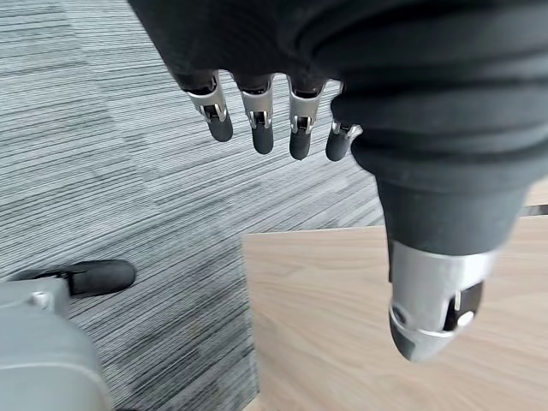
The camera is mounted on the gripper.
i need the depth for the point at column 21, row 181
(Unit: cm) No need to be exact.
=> 46 cm
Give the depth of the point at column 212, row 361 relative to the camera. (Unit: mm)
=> 616 mm
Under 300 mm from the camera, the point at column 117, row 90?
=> No
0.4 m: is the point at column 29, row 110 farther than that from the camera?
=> Yes
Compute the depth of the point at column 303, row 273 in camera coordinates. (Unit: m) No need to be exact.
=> 0.44 m
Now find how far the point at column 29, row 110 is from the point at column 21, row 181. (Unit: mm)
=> 130 mm
